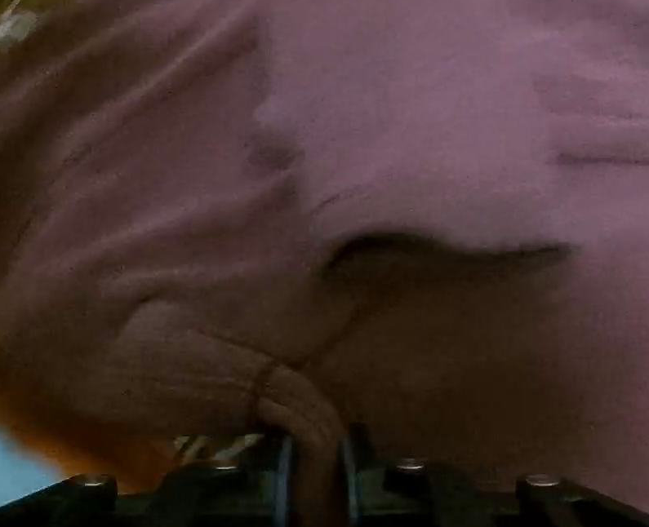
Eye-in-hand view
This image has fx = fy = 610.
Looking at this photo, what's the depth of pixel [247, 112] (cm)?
21.4 centimetres
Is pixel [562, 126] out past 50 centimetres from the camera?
no
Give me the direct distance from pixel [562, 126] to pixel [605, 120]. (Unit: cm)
1.9 centimetres
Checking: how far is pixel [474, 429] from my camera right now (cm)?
14.8 centimetres
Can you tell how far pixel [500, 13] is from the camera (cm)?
22.7 centimetres
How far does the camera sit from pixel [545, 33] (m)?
0.225 metres
